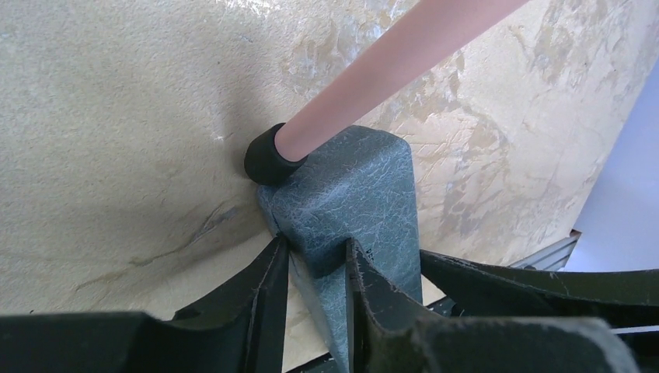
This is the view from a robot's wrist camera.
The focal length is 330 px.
Prompt: In this picture, how far from the camera is the point at x=639, y=19 (metres)? Tell me briefly.
Response: Looks like 0.36 metres.

Prompt: How far does the point at x=639, y=19 sit from the point at x=119, y=221 (metres)? Answer in a sentence.
Response: It comes to 0.52 metres.

Prompt: Can you tell if the point at x=459, y=35 is closer to the camera than the point at x=119, y=221?
Response: Yes.

